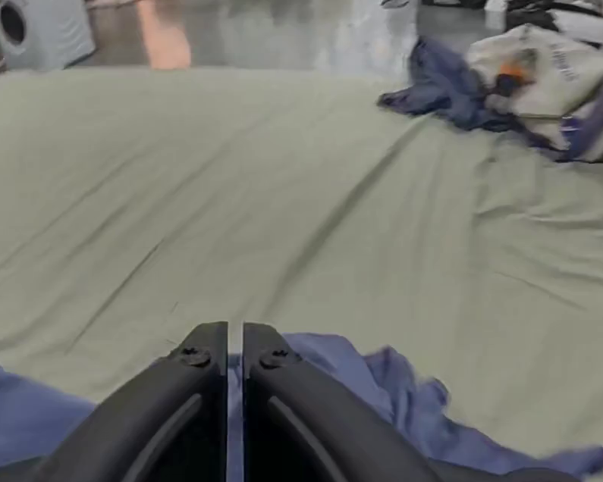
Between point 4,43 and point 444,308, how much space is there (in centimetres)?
367.6

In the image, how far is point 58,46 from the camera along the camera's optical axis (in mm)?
2709

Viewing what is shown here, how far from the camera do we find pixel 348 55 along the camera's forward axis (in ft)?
8.245

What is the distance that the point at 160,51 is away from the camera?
116.54 inches

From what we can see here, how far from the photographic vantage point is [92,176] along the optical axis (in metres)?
0.677

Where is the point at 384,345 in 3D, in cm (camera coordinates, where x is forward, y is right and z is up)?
(41.1, 8.1, -10.2)

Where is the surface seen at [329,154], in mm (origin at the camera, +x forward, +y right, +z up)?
(695, 47, 140)

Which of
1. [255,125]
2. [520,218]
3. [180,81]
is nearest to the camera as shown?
[520,218]

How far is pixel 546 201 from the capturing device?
55.0 cm

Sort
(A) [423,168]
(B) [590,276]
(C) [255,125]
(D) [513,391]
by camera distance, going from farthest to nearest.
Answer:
(C) [255,125], (A) [423,168], (B) [590,276], (D) [513,391]

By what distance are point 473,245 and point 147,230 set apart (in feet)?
1.379

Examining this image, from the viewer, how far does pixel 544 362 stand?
0.373m

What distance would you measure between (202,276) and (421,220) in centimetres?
28.1

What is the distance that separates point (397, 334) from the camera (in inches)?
16.54

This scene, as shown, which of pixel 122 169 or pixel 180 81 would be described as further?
pixel 180 81

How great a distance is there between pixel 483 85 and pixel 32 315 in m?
0.829

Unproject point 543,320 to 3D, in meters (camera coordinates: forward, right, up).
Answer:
(0.409, 0.251, -0.092)

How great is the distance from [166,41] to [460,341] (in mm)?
3539

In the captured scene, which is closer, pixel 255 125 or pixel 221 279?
pixel 221 279

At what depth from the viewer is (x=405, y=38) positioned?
275.7 centimetres

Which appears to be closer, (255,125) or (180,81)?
(255,125)

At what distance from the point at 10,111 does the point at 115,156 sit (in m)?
0.562

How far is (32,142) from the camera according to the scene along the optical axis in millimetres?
800
